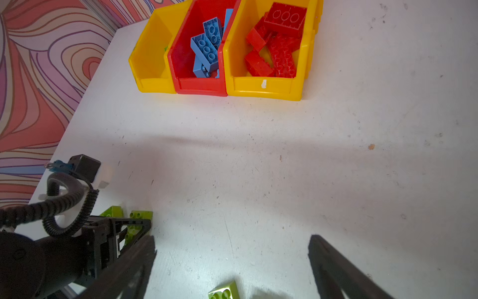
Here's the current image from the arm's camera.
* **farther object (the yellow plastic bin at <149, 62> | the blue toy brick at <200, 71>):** yellow plastic bin
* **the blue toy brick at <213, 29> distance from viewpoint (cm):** 34.5
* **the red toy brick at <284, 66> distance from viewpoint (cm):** 27.3
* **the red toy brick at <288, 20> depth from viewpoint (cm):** 26.8
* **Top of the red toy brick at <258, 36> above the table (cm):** 6.2
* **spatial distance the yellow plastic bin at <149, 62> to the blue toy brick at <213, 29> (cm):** 17.2
